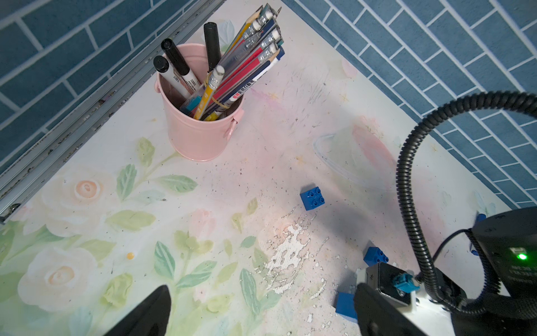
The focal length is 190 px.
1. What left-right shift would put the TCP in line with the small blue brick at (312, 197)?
9 centimetres to the right.
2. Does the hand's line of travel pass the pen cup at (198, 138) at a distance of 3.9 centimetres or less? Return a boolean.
False
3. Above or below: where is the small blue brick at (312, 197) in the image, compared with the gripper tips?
Above.
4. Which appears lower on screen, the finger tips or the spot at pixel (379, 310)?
The spot at pixel (379, 310).
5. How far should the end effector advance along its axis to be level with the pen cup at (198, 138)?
16 centimetres.
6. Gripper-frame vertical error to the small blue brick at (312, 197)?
9 centimetres down.
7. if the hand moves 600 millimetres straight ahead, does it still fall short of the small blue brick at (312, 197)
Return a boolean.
False
